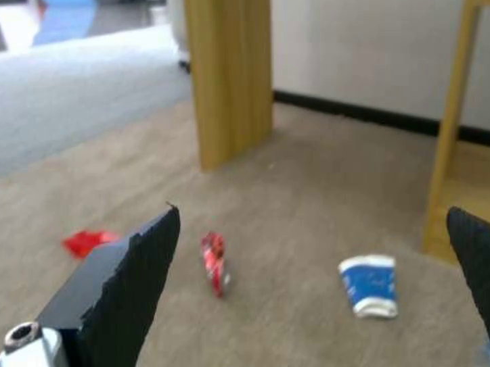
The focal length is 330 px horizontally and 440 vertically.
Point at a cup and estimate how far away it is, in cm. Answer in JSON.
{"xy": [371, 284], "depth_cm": 61.5}
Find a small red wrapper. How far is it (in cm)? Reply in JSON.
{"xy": [214, 261], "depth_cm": 65.8}
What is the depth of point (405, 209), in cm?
85.1
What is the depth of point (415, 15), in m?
1.146
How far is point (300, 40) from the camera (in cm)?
139.4
